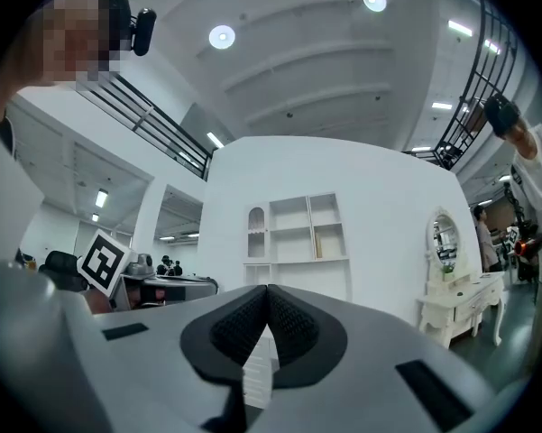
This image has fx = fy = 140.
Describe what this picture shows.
A wide-angle view over a gripper shows a large indoor room with a white shelving unit against a white wall, a white vanity table with a mirror on the right, and people partly visible at the edges.

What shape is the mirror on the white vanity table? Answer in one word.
Oval

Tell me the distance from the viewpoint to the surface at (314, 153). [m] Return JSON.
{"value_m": 1.8}

